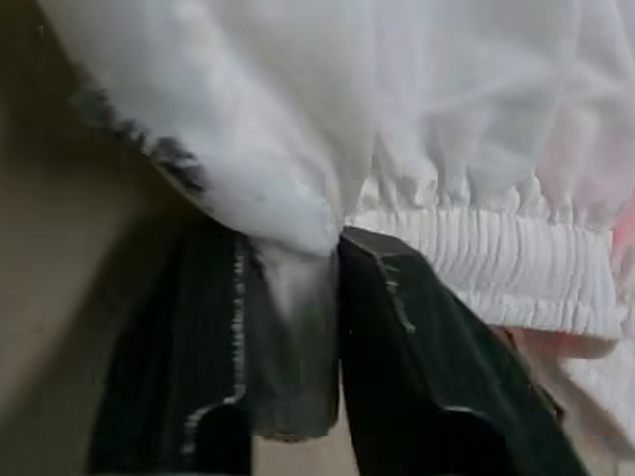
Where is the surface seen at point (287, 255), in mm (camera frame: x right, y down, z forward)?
(-4, 2, 80)

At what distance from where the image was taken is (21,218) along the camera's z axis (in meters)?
0.076

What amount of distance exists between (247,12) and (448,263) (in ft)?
0.190

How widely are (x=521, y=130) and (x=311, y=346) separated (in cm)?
5.6

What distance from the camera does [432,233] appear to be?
110 millimetres

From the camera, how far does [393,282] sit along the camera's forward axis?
0.246 feet

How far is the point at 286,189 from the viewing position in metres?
0.081

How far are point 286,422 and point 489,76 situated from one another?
67mm

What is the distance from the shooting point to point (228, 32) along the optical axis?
73 mm

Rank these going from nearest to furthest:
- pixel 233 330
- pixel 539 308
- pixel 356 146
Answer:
pixel 233 330 → pixel 356 146 → pixel 539 308

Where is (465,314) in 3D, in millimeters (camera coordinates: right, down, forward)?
(17, 9, 79)

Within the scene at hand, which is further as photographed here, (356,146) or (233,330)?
(356,146)

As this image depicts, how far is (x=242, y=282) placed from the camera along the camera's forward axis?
7.0 cm

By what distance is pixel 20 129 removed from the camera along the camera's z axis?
0.073 metres

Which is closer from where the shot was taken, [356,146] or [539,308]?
[356,146]

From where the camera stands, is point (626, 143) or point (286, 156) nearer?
point (286, 156)

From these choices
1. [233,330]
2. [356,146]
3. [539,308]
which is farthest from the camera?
[539,308]

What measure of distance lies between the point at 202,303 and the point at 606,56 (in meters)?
0.103

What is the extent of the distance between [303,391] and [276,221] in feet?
0.080

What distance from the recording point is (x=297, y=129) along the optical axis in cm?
8.6

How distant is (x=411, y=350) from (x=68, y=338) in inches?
1.81

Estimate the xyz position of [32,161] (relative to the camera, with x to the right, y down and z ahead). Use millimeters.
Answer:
(-35, -9, 75)

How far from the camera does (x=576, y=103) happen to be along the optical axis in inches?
5.03
